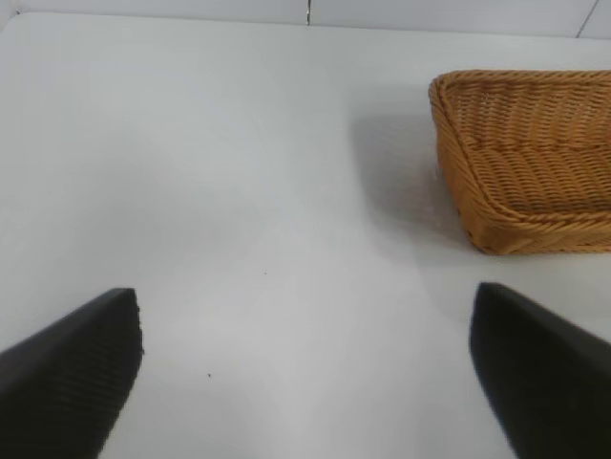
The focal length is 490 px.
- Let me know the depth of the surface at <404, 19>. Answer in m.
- Approx. 0.677 metres
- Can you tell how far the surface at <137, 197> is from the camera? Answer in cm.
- Approx. 46.8 centimetres
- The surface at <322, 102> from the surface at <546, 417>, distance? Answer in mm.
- Approx. 514 millimetres
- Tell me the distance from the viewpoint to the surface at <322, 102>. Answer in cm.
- Approx. 57.6 centimetres
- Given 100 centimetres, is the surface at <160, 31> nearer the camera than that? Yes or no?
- Yes
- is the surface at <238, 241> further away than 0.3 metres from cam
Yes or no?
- Yes
